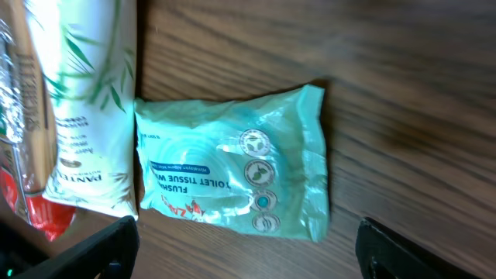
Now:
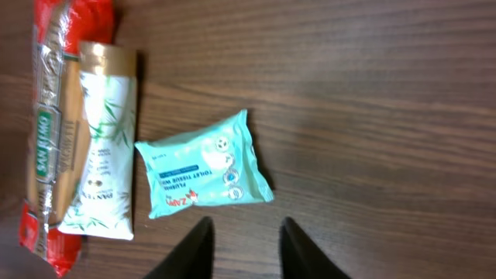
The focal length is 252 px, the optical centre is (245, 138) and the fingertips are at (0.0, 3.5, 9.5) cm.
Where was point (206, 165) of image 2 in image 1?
[221, 173]
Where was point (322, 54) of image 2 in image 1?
out of view
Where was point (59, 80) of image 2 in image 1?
out of view
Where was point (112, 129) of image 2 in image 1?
[86, 83]
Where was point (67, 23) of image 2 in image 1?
out of view
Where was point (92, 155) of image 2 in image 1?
[57, 125]
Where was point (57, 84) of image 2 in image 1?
out of view
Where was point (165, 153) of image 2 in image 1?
[159, 134]
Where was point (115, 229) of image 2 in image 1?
[113, 210]
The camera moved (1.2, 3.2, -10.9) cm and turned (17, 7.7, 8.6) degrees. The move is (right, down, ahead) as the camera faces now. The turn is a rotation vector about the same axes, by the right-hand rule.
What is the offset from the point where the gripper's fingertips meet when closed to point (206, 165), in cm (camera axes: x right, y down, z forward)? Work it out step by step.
Match in image 1: (221, 173)
Lens distortion: small
With the camera's turn undone = (221, 173) rotated by (-17, -7.7, -8.6) degrees = (194, 263)
Parallax in y = 263 - 165 = 98 px
Pixels from centre = 263 - 138 = 125 px
Depth = (focal length × move down - pixels from centre × move ahead) / parallax = (252 × 3.2 - 125 × (-10.9)) / 98 = (806.4 - (-1362.5)) / 98 = 2168.9 / 98 = 22.1 cm
Right of the camera = (x - centre x) × depth / focal length = (206 - 245) × 22.1 / 252 = -3.4 cm
Down from the camera = (y - centre y) × depth / focal length = (165 - 138) × 22.1 / 252 = 2.4 cm
From the fingertips = (right, down, depth) - fingertips = (-3.4, 2.4, 22.1) - (0.0, 3.5, 9.5) = (-3.4, -1.1, 12.6) cm
Between the fingers? no
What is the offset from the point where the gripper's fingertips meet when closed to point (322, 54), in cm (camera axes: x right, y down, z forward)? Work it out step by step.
Match in image 1: out of view, so can't triangulate
Depth ≈ 20.7 cm
Right of the camera = (x - centre x) × depth / focal length = (322 - 245) × 20.7 / 252 = 6.3 cm
Down from the camera = (y - centre y) × depth / focal length = (54 - 138) × 20.7 / 252 = -6.9 cm
From the fingertips = (right, down, depth) - fingertips = (6.3, -6.9, 20.7) - (0.0, 3.5, 9.5) = (6.3, -10.4, 11.2) cm
Between the fingers? no
